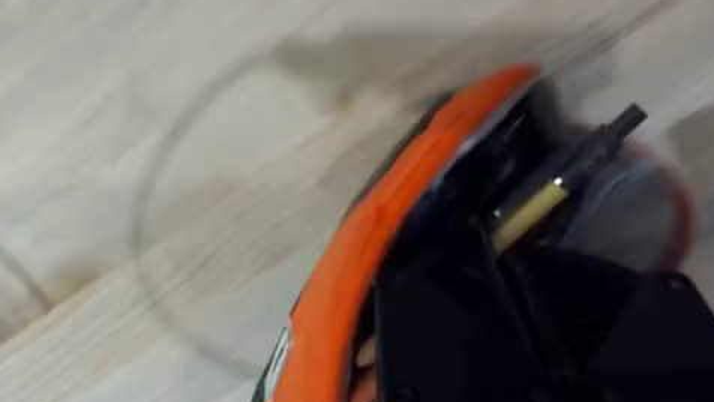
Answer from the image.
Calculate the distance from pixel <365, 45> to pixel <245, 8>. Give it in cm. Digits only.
6.3

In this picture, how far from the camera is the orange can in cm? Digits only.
Orange can not visible

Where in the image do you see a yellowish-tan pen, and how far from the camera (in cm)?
<534, 212>, 18.8 cm

